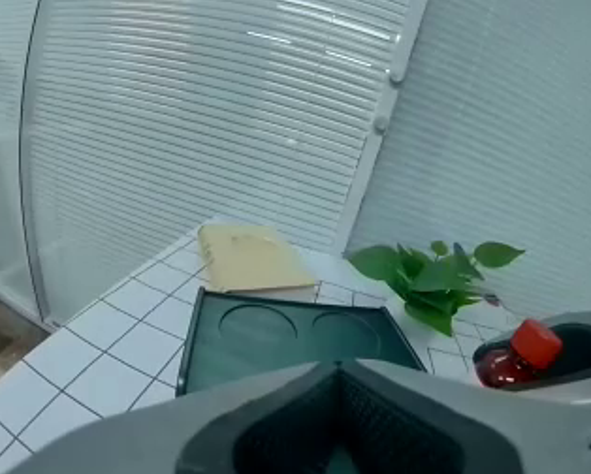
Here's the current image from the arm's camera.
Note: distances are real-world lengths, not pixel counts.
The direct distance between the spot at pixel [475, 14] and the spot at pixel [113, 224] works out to 1117mm.
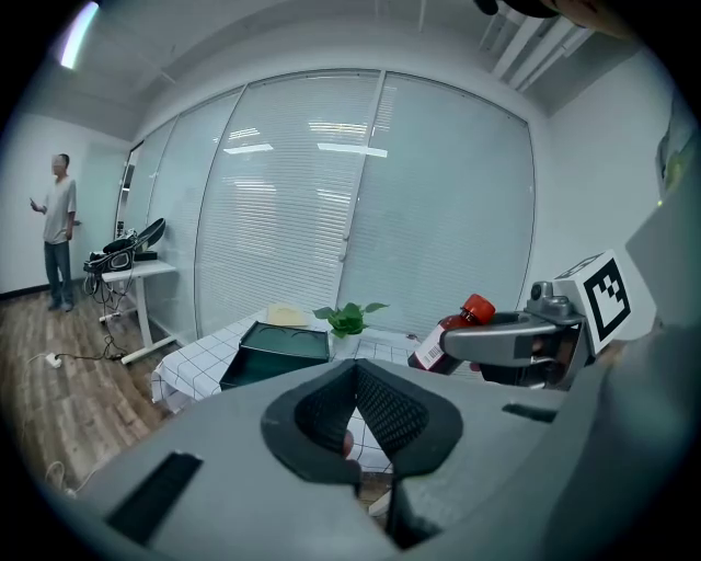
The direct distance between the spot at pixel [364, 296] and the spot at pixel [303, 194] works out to 640mm.
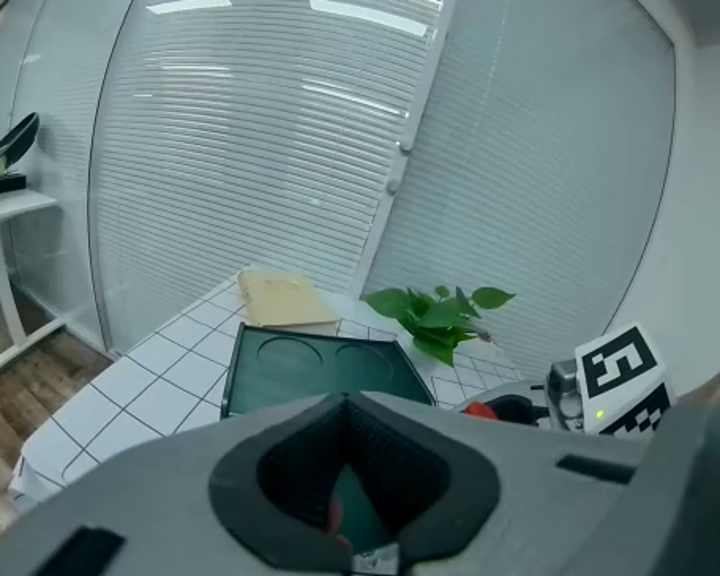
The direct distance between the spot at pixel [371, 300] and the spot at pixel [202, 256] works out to 612mm.
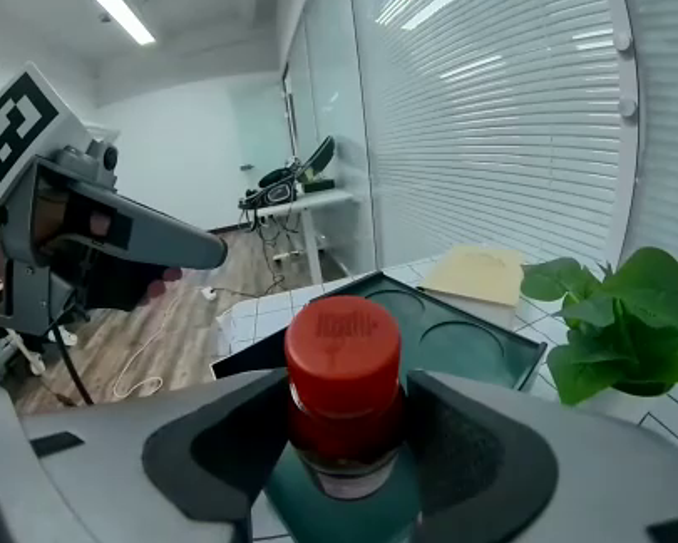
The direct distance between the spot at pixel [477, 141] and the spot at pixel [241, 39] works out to 4504mm.
